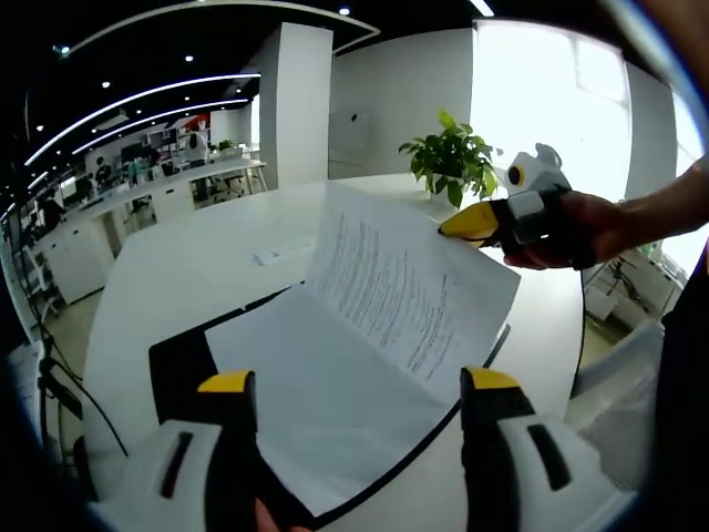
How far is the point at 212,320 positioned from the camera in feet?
1.028

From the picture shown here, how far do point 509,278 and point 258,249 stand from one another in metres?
0.497

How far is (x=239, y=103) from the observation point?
495.6 cm

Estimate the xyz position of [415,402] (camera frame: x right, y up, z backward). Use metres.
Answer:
(0.064, -0.151, -0.219)

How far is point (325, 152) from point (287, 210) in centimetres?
247.6

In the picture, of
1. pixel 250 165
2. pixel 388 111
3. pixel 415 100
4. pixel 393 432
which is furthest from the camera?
pixel 388 111

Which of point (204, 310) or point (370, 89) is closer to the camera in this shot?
point (204, 310)

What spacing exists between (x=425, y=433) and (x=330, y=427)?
99mm

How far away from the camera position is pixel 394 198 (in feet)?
2.971

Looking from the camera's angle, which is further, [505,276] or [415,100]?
[415,100]

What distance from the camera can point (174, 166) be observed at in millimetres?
3041

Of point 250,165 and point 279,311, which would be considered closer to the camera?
point 279,311

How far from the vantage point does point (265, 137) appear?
2486mm

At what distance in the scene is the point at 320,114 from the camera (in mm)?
2489

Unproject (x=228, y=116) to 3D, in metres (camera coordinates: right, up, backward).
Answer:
(-3.737, 4.311, -4.988)

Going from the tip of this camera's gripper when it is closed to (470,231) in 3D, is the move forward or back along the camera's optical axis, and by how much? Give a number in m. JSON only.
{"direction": "forward", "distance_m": 0.057}

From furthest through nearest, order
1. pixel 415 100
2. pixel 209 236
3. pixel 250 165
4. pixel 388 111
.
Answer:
pixel 388 111 → pixel 415 100 → pixel 250 165 → pixel 209 236

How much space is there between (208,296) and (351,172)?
3.409 m

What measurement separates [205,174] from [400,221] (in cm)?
230.0

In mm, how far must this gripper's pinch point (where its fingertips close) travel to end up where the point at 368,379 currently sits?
151

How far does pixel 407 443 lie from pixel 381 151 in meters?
3.219

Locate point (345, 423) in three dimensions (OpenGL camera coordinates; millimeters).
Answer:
(-13, -163, -201)

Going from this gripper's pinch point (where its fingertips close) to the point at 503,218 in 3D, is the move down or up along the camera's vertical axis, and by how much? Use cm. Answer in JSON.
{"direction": "up", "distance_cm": 9.8}

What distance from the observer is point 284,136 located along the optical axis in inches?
92.65

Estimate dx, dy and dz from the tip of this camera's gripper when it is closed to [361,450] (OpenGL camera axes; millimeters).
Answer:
(0, -121, -60)

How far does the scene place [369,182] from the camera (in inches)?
45.72

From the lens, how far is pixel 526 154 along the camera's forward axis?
0.624ft
